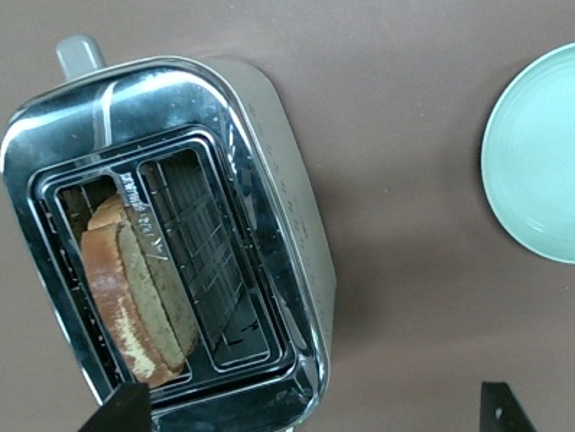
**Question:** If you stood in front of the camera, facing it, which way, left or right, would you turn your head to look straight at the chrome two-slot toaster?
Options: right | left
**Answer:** right

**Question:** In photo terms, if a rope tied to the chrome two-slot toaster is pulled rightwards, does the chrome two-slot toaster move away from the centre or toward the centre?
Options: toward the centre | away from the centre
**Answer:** toward the centre

